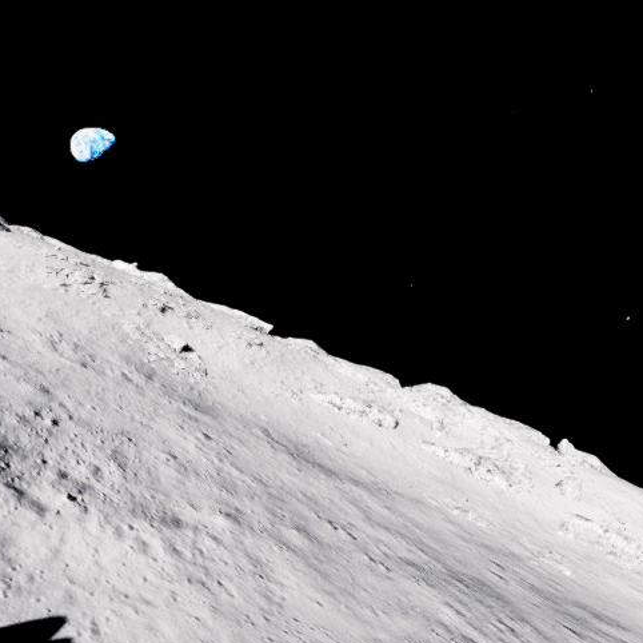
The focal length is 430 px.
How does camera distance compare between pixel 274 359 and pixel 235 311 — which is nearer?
pixel 274 359

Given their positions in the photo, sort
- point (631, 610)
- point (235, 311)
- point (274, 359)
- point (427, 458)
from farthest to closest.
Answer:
point (235, 311), point (274, 359), point (427, 458), point (631, 610)

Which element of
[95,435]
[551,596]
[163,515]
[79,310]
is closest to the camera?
[163,515]

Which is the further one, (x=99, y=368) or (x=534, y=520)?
(x=534, y=520)

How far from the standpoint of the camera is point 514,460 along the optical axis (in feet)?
188

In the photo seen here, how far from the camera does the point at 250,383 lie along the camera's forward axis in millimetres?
51214

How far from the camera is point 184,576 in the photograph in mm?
15998

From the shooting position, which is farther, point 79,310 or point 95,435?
point 79,310

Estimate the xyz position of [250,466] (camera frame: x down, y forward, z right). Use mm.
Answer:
(9591, 28907, -4598)

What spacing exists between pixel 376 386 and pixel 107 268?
4478cm

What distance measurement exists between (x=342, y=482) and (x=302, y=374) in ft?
86.4

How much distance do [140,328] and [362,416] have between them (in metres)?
28.5

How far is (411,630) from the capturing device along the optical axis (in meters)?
17.4

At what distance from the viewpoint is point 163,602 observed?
1440 centimetres

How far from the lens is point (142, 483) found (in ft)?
69.3

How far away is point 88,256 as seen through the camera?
70617mm

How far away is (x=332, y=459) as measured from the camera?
41.8 meters

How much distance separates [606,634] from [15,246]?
227 feet

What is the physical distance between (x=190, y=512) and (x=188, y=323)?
1542 inches

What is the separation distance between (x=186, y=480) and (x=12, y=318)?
976 inches

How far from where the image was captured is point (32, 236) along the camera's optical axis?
65380 millimetres

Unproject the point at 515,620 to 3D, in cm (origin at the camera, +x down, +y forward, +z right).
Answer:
(1560, 2199, 1015)

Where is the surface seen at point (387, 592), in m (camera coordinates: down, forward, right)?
(12.41, 19.69, 3.08)
